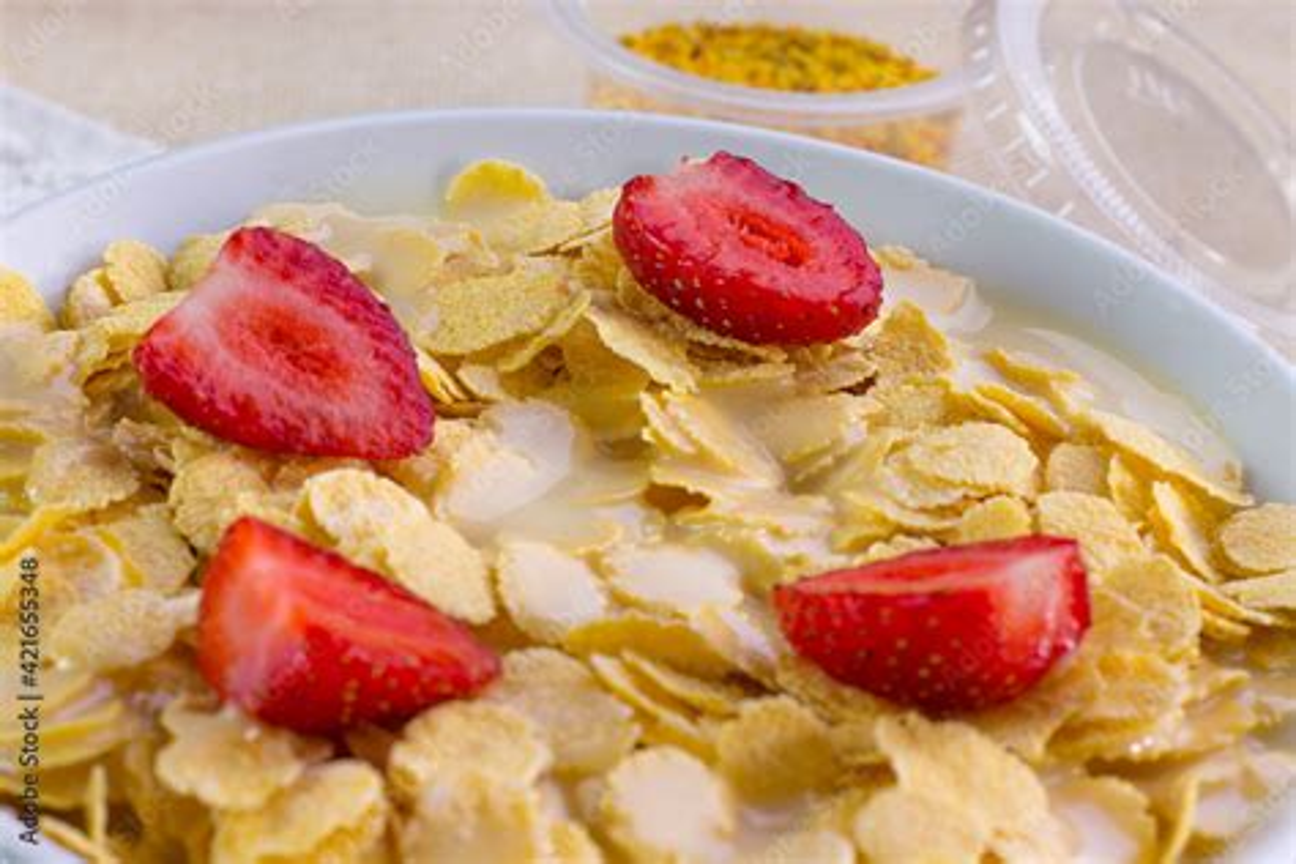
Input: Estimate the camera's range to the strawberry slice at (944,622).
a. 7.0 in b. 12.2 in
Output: b.
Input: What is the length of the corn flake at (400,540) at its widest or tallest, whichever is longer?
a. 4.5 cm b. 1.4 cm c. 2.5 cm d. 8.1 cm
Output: c.
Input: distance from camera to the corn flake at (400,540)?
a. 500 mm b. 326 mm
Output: b.
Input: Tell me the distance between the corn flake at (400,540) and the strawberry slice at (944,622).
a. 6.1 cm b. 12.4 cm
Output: a.
